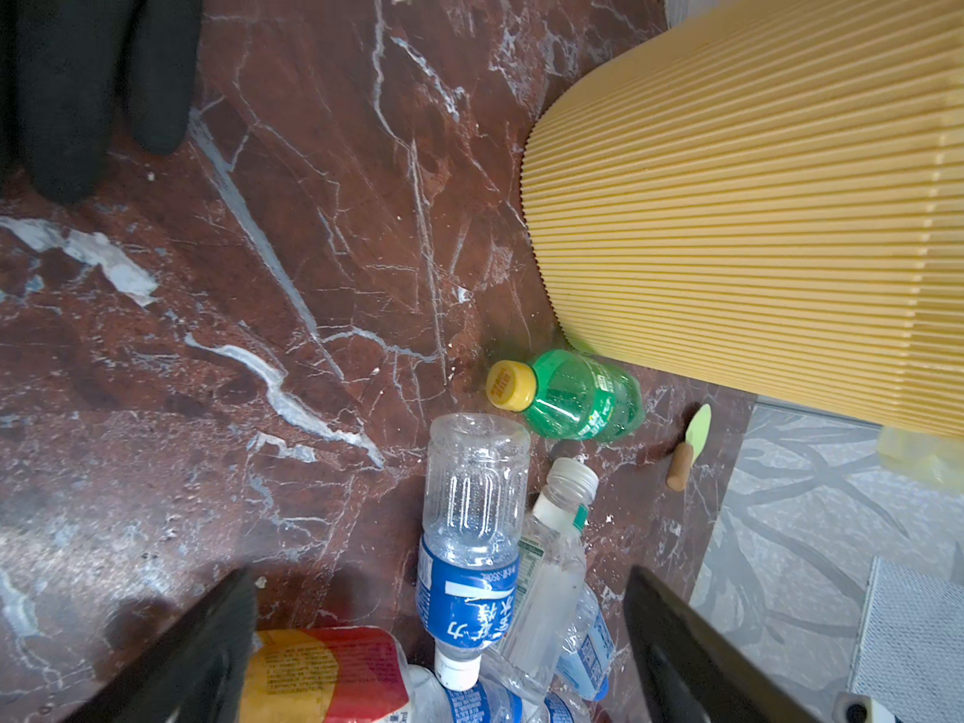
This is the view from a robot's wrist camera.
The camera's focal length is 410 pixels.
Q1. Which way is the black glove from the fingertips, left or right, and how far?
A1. Best guess: 12.9 cm to the left.

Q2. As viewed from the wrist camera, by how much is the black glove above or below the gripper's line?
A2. Should be 10.7 cm up.

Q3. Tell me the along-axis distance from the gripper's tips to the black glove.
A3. Approximately 9.0 cm.

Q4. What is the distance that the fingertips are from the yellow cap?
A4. It's 17.5 cm.

